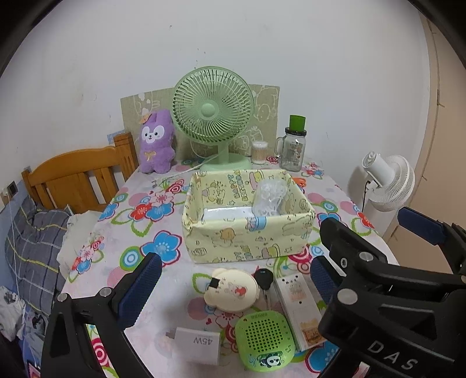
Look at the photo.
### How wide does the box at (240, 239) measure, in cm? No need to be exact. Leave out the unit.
19

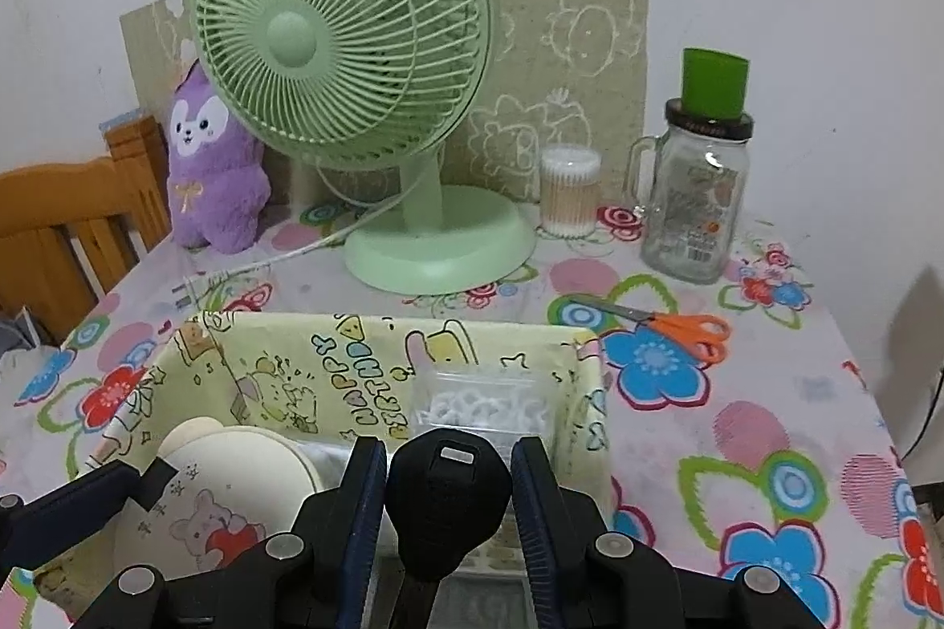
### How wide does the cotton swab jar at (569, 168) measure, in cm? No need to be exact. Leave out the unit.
5

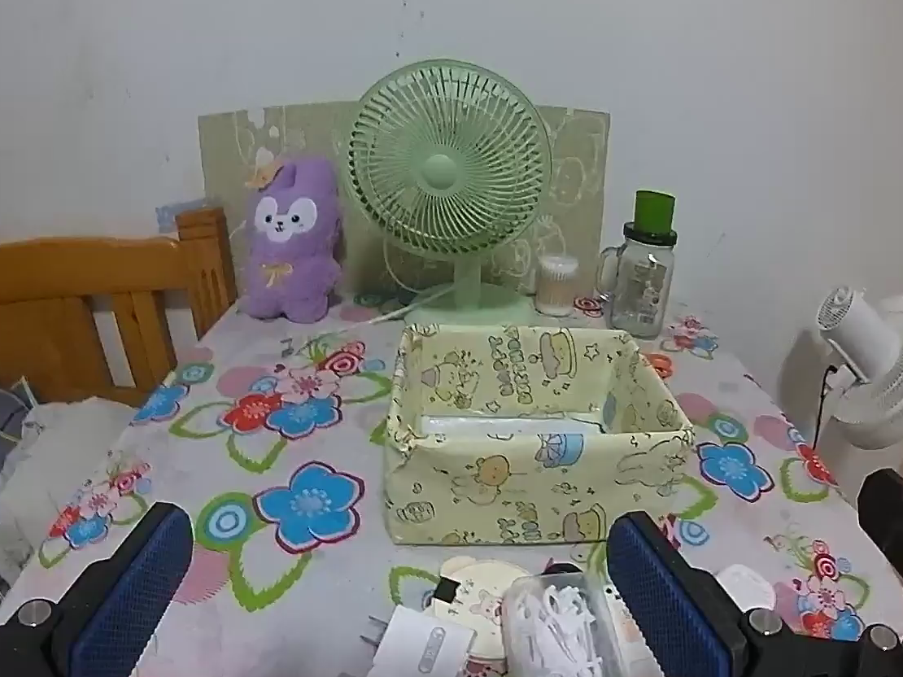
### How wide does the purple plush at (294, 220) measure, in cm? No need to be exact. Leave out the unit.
11

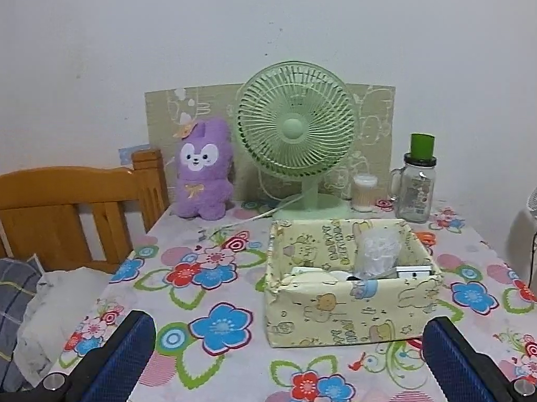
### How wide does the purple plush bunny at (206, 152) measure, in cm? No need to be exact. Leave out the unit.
12

